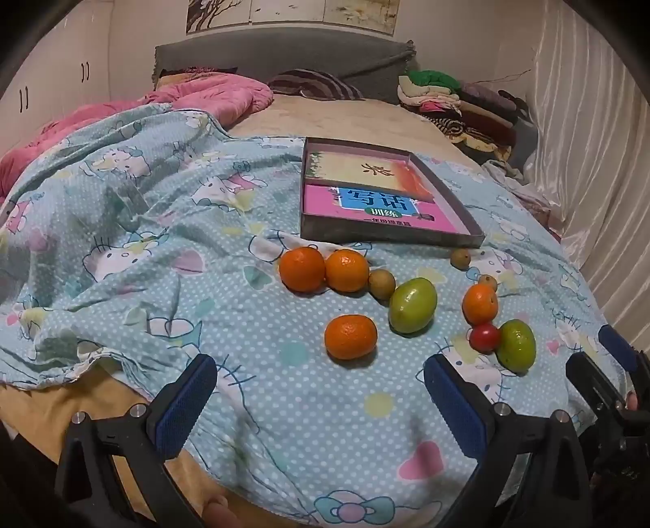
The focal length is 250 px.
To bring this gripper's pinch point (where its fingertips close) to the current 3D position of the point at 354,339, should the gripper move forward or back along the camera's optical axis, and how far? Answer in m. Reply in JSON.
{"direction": "forward", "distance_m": 0.032}

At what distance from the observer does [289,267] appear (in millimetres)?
203

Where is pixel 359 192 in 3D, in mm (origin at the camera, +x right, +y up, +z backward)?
(54, 134, -345)

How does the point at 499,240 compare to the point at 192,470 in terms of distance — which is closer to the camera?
the point at 192,470

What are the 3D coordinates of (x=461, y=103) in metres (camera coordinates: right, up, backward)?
(0.961, 1.251, -1.183)

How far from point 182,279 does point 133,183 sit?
17.9 cm

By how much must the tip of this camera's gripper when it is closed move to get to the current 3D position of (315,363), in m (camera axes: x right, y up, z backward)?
(-0.005, -0.019, -0.034)

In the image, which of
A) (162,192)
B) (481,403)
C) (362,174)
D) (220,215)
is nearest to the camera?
(481,403)

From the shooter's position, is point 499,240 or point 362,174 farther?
point 362,174

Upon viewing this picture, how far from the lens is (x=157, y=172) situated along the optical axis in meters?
0.29

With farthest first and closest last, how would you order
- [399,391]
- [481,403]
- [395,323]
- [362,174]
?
[362,174] → [395,323] → [399,391] → [481,403]

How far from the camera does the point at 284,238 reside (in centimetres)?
24.7

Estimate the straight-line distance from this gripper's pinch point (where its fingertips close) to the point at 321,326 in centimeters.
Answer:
6.2

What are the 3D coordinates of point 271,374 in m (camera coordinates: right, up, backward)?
(-0.033, -0.058, -0.153)

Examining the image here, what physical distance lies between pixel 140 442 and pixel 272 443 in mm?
101

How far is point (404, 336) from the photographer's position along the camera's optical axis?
197 mm

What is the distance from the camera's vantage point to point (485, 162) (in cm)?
125.0

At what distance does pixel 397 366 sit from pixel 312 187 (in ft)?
0.89

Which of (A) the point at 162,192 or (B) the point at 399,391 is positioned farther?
(A) the point at 162,192

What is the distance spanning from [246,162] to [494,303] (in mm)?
372

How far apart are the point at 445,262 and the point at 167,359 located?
0.28 meters

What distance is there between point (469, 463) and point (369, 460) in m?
0.08

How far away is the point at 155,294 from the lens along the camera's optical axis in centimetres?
18.7

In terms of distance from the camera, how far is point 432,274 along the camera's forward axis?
0.24 m

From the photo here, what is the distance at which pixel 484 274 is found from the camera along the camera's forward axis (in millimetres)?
236

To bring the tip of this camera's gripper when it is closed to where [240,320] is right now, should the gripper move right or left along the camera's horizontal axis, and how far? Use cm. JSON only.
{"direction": "left", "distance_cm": 5.8}

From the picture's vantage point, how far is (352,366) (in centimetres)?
17.1
